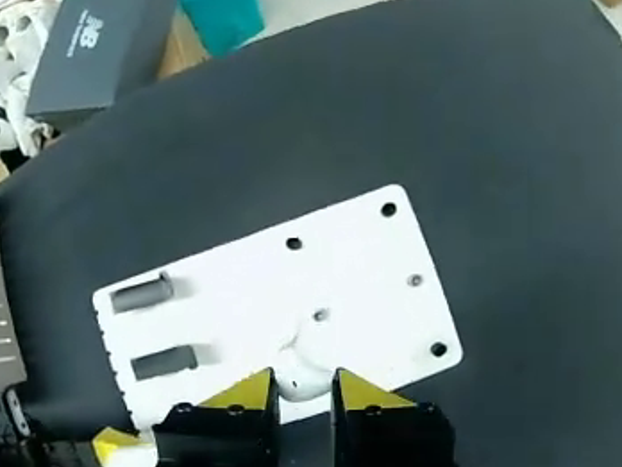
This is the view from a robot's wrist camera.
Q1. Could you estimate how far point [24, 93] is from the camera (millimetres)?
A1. ~593 millimeters

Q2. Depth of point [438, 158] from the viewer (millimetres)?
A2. ~312 millimeters

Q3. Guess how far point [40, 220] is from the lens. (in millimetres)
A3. ~336 millimeters

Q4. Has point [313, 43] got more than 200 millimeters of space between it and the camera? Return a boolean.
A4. true

